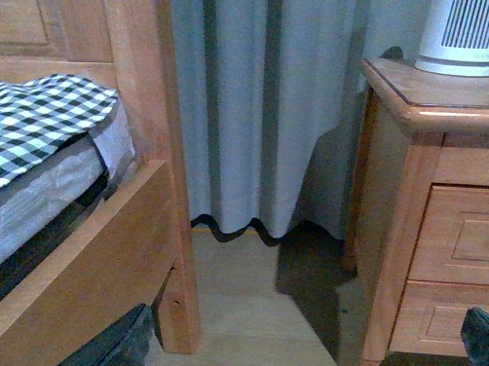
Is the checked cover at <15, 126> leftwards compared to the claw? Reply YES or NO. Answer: YES
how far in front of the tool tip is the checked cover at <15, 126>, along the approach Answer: 24.8 centimeters
